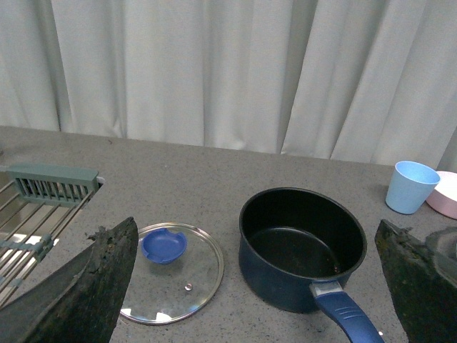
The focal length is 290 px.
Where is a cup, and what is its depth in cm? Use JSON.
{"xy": [415, 180], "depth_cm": 50.7}
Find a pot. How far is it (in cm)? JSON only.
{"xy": [303, 243], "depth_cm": 46.1}
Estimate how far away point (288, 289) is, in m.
0.34
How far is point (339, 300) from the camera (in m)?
0.29
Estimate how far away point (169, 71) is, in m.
0.63
